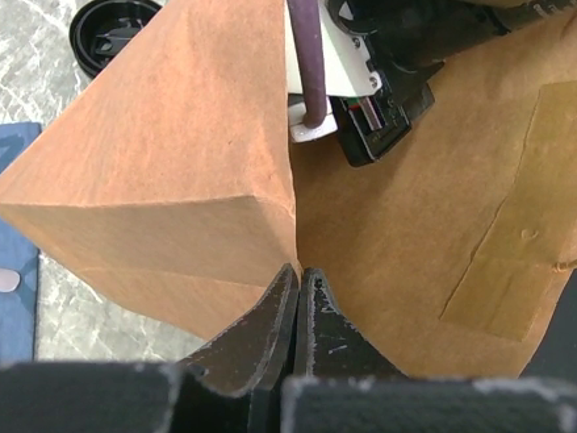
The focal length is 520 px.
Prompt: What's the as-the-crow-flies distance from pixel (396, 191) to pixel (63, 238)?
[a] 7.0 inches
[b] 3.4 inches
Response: [a]

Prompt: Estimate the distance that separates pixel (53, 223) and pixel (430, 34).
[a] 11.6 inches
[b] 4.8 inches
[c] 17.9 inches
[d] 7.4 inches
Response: [d]

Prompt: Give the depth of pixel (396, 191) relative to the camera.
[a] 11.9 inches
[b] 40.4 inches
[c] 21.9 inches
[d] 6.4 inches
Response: [a]

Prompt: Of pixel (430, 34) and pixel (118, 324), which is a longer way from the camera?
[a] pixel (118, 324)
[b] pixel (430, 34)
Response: [a]

